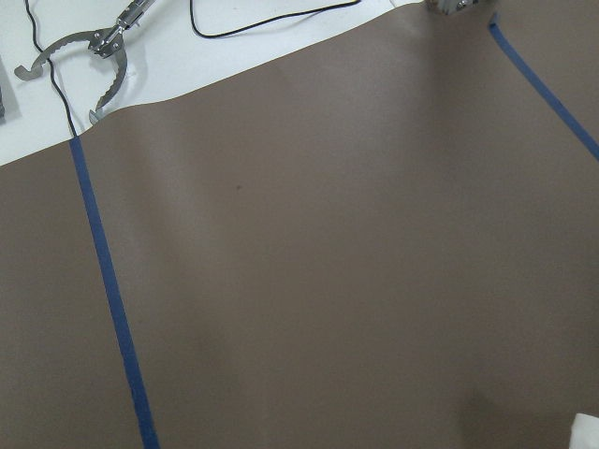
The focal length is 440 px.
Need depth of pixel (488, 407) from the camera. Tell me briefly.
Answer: From the viewpoint of this photo, pixel (488, 407) is 0.283 meters away.
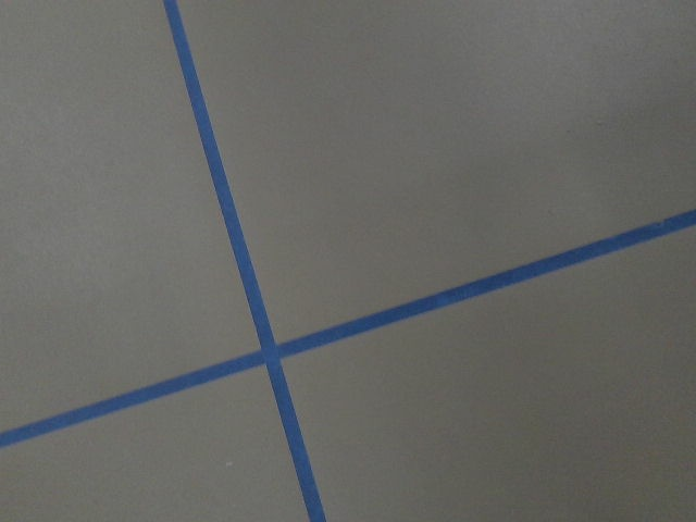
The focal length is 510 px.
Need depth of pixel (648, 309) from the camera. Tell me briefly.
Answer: From the viewpoint of this photo, pixel (648, 309) is 0.316 meters away.
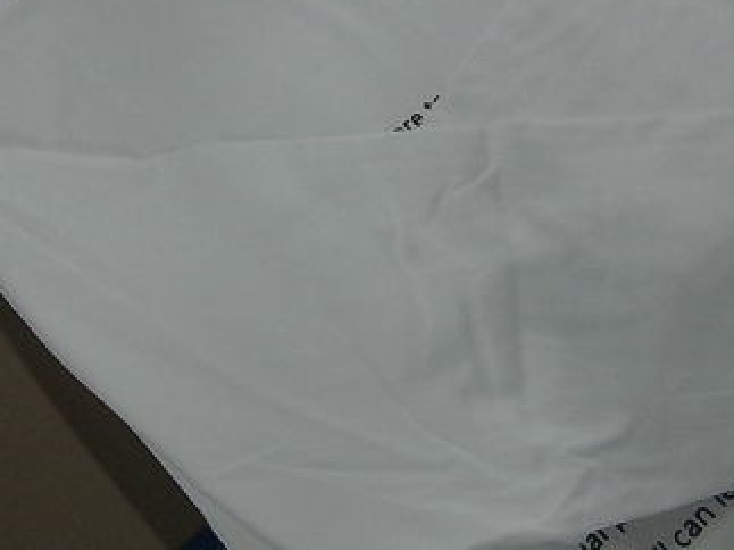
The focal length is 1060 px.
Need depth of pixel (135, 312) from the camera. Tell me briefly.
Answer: From the viewpoint of this photo, pixel (135, 312) is 0.430 meters away.
